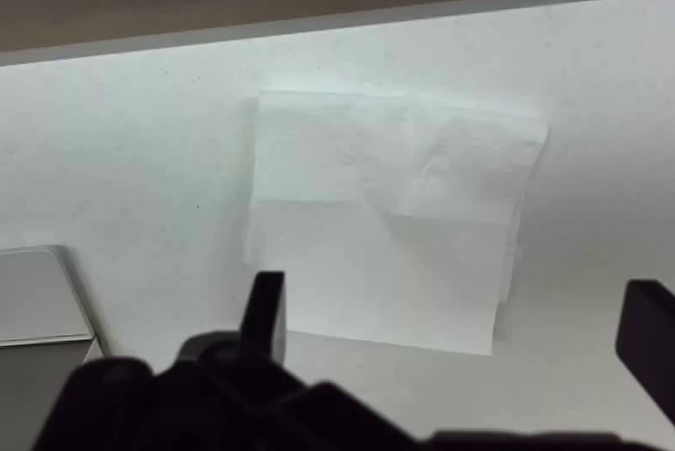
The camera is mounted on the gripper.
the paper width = 22 centimeters
